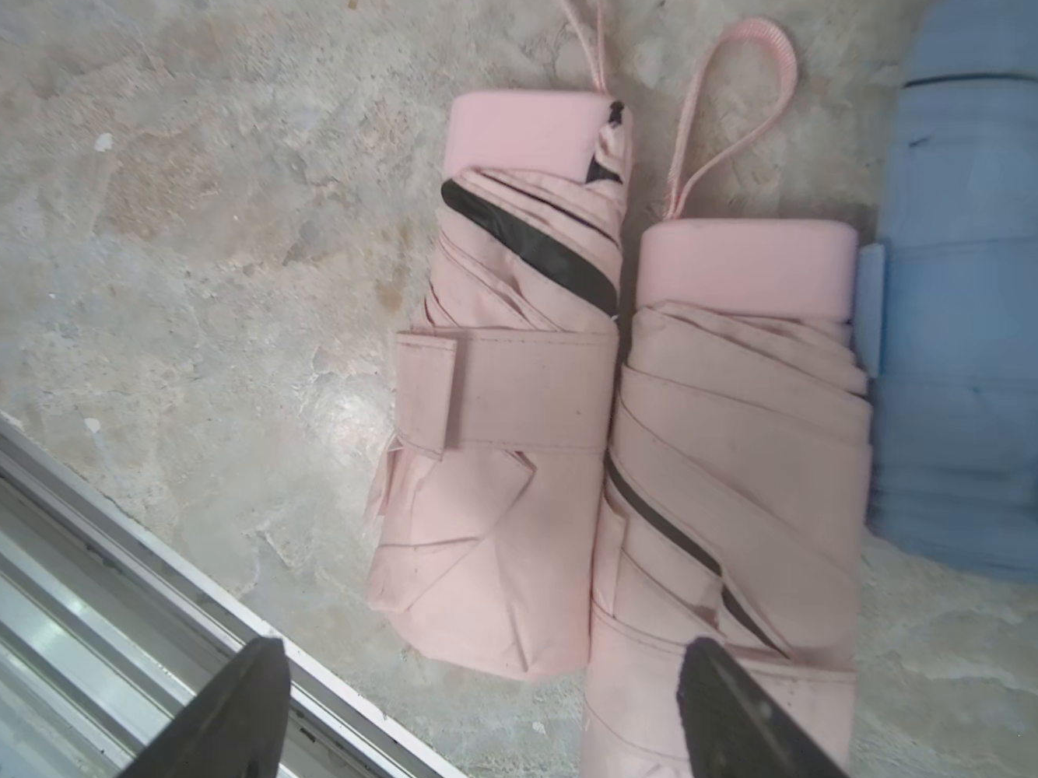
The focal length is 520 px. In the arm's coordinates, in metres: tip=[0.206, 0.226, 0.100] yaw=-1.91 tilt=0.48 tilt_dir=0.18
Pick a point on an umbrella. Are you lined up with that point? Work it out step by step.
Umbrella: pixel (731, 513)
Where the gripper would land: (530, 540)
Offset right in the image ≈ 0.052 m
Offset up in the image ≈ 0.012 m
Image right, in the arm's axes = (cos(yaw), sin(yaw)) = (cos(-1.91), sin(-1.91)) = (-0.333, -0.943)
Image up, in the arm's axes = (-sin(yaw), cos(yaw)) = (0.943, -0.333)
Move = offset right * image right + offset up * image up = 0.052 * (-0.333, -0.943) + 0.012 * (0.943, -0.333) = (-0.006, -0.053) m
Goal = tip + move = (0.206, 0.226) + (-0.006, -0.053) = (0.200, 0.173) m
Length of the move = sqrt((-0.006)^2 + (-0.053)^2) = 0.053 m
Lined up (within 0.02 m)? 0.053 >= 0.02, so no
